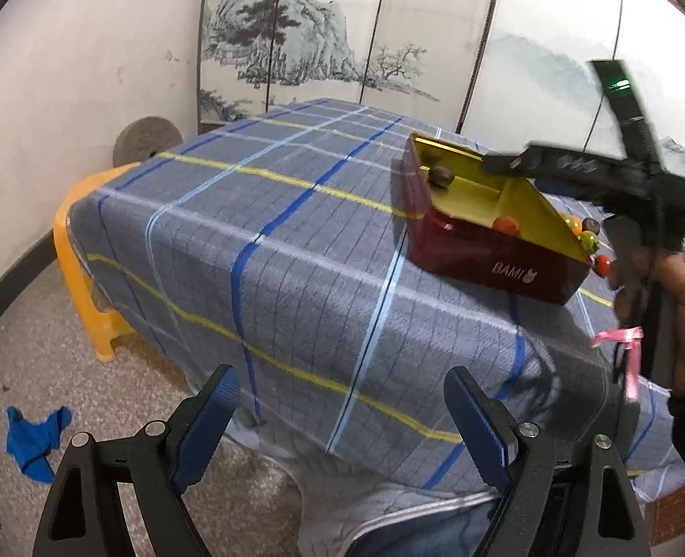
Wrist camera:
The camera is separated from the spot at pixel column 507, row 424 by 6.9 centimeters.
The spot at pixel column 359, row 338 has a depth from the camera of 18.9 centimeters.
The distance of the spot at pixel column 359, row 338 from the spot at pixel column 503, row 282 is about 13.1 centimeters.
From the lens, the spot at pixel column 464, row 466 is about 20.3 centimeters away.
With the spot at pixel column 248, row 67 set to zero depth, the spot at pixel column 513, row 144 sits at -31.0 centimeters.
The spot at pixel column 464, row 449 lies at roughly 19.9 centimeters from the camera.
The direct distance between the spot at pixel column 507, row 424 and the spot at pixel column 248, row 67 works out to 170.7 centimeters.
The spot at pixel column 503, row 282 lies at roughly 21.8 centimeters from the camera.
